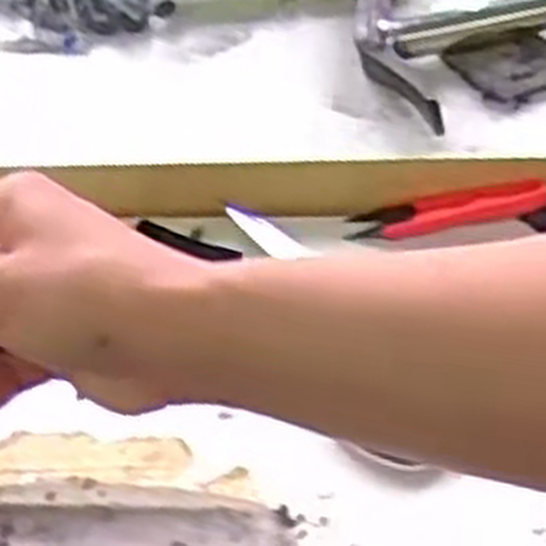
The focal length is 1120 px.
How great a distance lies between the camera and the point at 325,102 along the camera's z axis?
0.62m

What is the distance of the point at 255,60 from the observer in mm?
655

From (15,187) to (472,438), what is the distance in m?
0.18

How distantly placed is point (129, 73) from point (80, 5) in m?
0.06

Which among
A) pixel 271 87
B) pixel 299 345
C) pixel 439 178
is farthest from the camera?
pixel 271 87

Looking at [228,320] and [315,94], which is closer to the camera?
[228,320]

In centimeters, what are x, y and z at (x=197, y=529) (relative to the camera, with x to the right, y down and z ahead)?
(-3.0, 10.4, 46.1)

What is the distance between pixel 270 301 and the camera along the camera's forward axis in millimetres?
364

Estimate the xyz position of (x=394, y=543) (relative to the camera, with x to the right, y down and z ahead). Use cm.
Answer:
(4.8, 10.7, 44.1)

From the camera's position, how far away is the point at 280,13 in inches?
27.19

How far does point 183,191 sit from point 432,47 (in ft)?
0.52

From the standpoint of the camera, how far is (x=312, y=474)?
0.47 meters

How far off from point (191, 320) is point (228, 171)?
231 millimetres

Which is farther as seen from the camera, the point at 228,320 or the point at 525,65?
the point at 525,65

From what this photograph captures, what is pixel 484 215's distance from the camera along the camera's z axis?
56.2cm

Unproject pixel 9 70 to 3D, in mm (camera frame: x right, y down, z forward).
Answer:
(-156, -121, 694)

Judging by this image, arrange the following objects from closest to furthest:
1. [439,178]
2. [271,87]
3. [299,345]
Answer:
[299,345]
[439,178]
[271,87]

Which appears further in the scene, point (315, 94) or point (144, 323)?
point (315, 94)

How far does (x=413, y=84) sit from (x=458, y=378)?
0.938 ft

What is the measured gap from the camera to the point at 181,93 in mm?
663

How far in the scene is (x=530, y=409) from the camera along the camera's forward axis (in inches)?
13.76

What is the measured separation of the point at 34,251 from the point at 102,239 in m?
0.02

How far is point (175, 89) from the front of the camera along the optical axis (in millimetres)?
666
